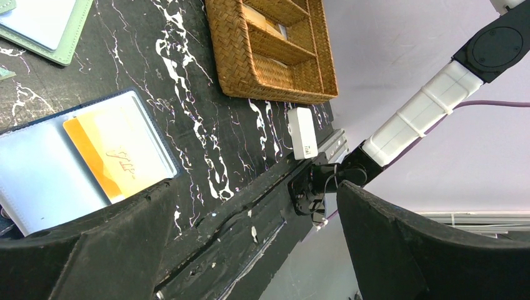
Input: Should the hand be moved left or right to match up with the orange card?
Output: left
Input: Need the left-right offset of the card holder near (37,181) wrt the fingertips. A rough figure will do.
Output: left 15 cm
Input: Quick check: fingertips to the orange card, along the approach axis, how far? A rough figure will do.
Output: 6 cm
